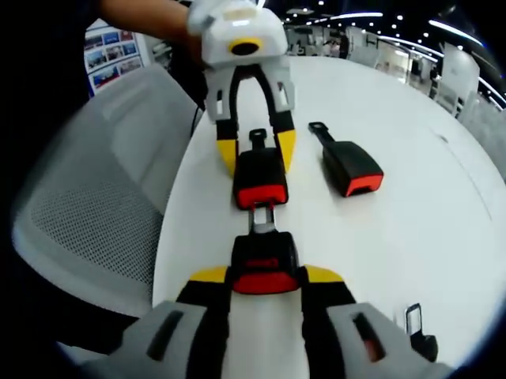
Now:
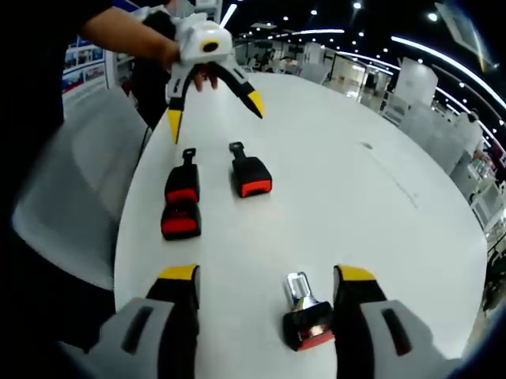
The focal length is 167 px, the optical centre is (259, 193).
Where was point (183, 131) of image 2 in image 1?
[243, 110]
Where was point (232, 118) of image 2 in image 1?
[301, 97]
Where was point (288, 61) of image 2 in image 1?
[332, 46]
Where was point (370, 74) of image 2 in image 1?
[414, 60]
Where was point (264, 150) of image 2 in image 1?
[352, 134]
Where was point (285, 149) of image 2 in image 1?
[374, 135]
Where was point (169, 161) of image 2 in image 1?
hidden
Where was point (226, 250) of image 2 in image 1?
hidden
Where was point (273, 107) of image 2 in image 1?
[342, 88]
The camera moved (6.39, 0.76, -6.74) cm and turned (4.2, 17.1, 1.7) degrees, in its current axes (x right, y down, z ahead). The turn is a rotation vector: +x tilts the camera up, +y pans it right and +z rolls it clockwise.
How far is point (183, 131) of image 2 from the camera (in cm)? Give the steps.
Same point in image 1: (243, 110)
Lens distortion: too large to triangulate
Depth by eye ≈ 38.7 cm
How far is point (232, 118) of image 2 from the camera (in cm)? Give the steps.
Same point in image 1: (301, 97)
Lens distortion: too large to triangulate
Depth by eye ≈ 44.8 cm
